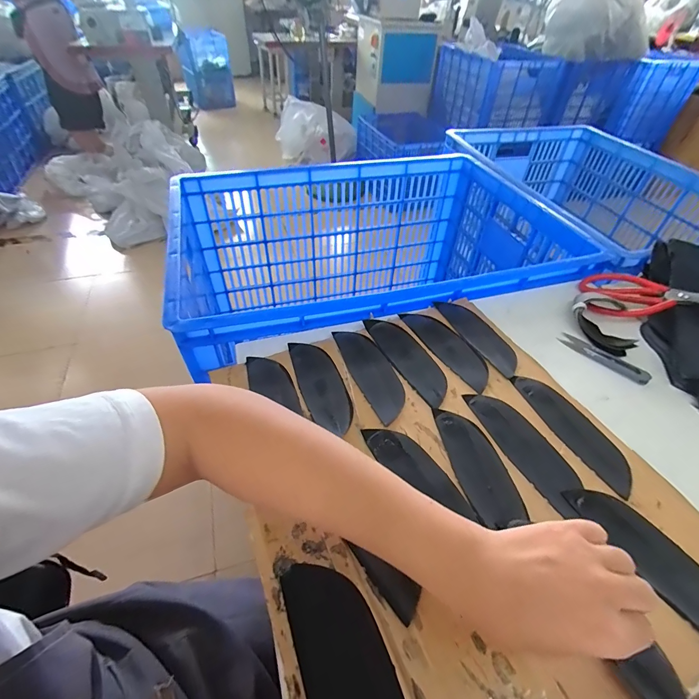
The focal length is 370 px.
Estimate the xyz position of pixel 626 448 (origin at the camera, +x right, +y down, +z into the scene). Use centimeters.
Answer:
(27.4, 9.8, 36.3)

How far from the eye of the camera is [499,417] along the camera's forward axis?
382 millimetres

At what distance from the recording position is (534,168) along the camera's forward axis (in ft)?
3.788

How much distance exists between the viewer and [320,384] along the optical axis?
0.402 meters

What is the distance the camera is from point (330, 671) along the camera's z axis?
0.441m

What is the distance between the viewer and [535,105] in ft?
7.044

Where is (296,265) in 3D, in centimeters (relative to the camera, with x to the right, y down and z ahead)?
(-13.4, -21.4, 93.3)

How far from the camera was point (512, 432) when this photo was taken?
1.209 feet

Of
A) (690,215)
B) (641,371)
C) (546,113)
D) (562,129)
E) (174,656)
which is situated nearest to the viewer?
(174,656)

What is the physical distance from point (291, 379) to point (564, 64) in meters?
2.527

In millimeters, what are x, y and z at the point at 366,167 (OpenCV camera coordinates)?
(38, -405, 819)

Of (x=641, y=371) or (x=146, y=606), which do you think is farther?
(x=641, y=371)

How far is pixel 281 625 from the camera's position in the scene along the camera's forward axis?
0.842 feet

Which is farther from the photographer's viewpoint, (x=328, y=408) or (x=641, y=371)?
(x=641, y=371)

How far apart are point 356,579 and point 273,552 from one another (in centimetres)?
6.7

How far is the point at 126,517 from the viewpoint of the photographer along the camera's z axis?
0.781m

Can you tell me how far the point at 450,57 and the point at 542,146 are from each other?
5.522 feet

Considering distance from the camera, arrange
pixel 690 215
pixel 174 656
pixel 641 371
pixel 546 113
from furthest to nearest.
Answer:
pixel 546 113 → pixel 690 215 → pixel 641 371 → pixel 174 656

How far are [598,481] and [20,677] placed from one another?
429mm

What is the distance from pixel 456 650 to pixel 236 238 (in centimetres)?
80.9

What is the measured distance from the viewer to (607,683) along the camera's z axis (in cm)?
23.7

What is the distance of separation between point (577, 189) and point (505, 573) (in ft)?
4.393
